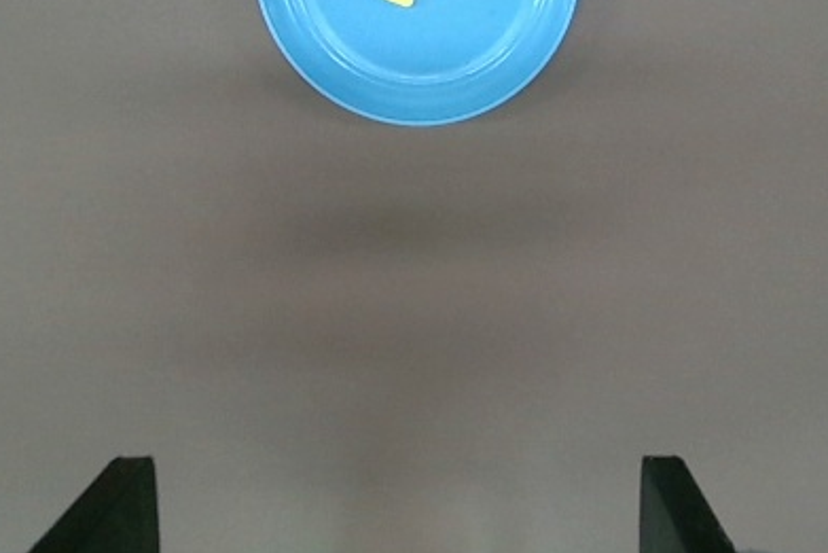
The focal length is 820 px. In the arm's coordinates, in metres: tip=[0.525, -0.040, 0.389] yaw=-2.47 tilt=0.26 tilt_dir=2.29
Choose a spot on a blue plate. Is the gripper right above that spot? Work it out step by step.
Blue plate: pixel (430, 37)
Going straight down, the gripper lands at: (427, 54)
Error right in the picture ~ 0.002 m
Error up in the picture ~ 0.011 m
Picture right, in the arm's axes = (cos(yaw), sin(yaw)) = (cos(-2.47), sin(-2.47)) = (-0.783, -0.622)
Picture up, in the arm's axes = (-sin(yaw), cos(yaw)) = (0.622, -0.783)
Move = error right * picture right + error up * picture up = 0.002 * (-0.783, -0.622) + 0.011 * (0.622, -0.783) = (0.005, -0.010) m
Goal = tip + move = (0.525, -0.040) + (0.005, -0.010) = (0.530, -0.050) m
Distance to move = sqrt(0.005**2 + (-0.010)**2) = 0.011 m
Lined up (within 0.02 m)? 0.011 < 0.02, so yes
